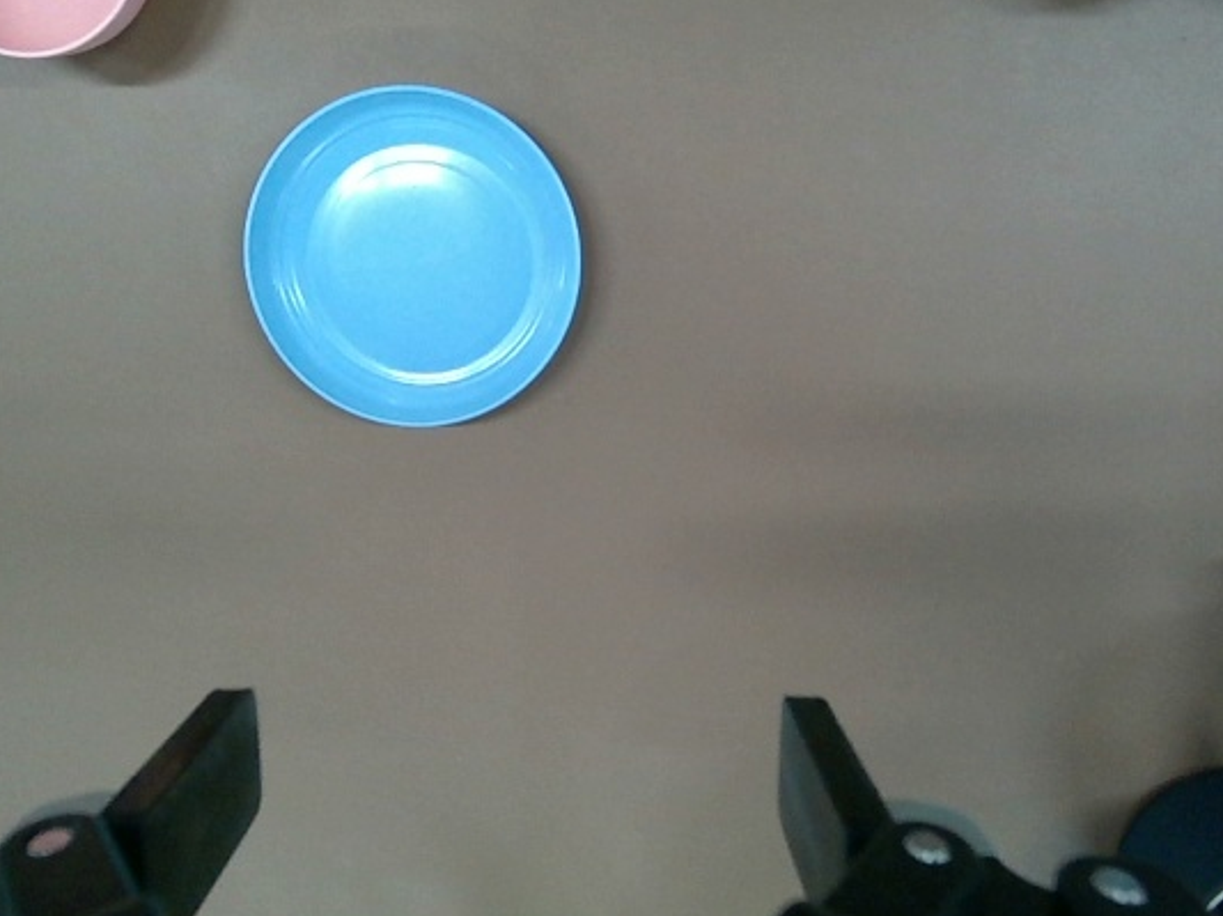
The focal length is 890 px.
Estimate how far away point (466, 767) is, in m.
0.606
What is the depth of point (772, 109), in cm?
51.3
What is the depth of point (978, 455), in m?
0.549
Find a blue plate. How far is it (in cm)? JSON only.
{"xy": [409, 235], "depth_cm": 52.9}
